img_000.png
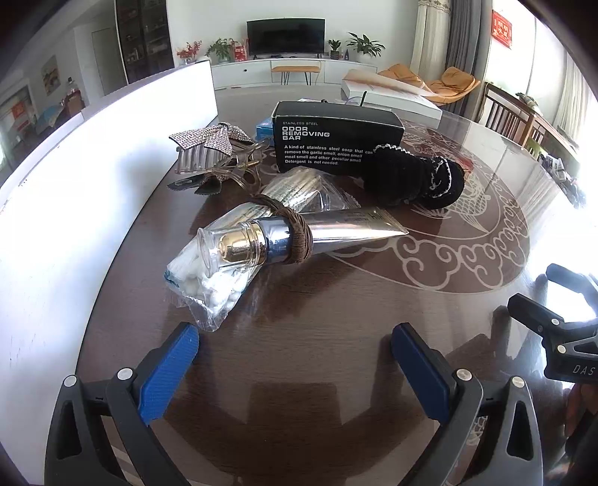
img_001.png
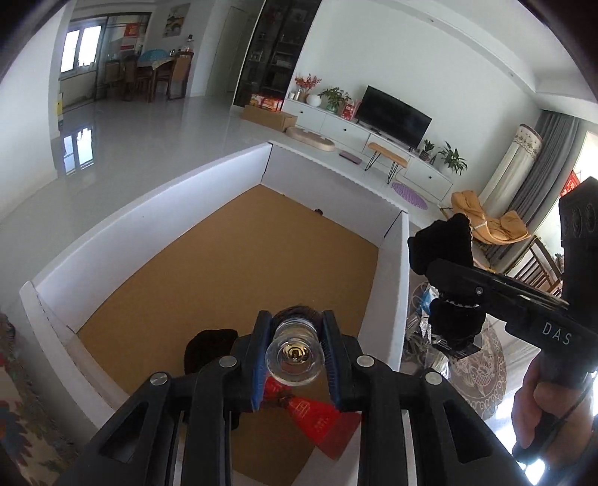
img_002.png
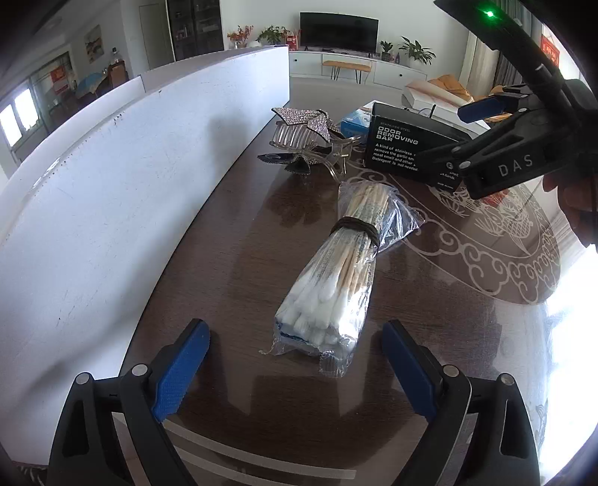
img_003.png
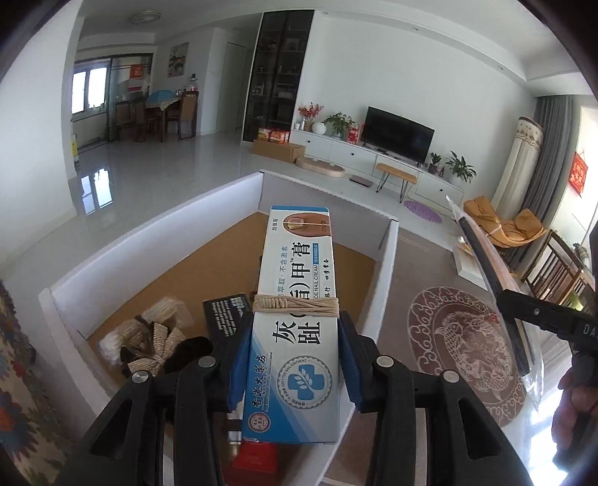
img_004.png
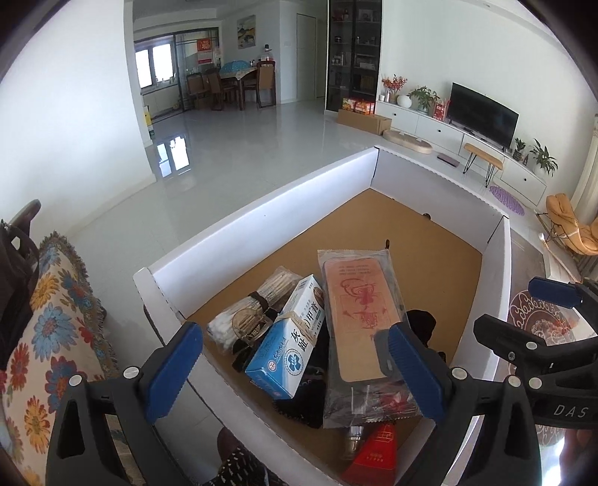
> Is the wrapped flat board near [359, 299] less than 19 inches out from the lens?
Yes
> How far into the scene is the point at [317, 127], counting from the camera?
98.7 inches
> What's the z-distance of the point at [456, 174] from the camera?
70.0 inches
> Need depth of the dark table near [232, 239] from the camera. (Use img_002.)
6.1 inches
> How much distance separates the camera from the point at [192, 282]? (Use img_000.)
3.8 inches
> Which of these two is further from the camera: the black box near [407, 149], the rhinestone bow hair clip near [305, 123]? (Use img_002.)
The black box
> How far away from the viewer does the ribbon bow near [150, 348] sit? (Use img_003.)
8.0 inches
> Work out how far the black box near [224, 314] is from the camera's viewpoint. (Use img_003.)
10.0 inches
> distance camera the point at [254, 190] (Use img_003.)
18.8 inches
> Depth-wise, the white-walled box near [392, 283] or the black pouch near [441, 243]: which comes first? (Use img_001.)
The black pouch
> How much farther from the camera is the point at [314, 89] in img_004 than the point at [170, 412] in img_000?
145.1 inches
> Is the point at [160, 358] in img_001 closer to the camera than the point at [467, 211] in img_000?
No
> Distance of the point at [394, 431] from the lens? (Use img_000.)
3.3 inches
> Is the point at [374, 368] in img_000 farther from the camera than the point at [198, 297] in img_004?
No
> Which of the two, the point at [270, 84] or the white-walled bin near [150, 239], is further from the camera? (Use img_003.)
The point at [270, 84]
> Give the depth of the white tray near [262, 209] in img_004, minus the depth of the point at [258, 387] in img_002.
6.7 inches
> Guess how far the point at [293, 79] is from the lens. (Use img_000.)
78.8 inches
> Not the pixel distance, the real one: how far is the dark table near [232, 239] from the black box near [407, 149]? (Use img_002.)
6.4 inches
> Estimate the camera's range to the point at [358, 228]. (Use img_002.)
4.7 inches
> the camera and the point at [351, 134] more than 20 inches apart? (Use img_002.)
No
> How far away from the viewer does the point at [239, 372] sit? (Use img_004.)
8.9 inches
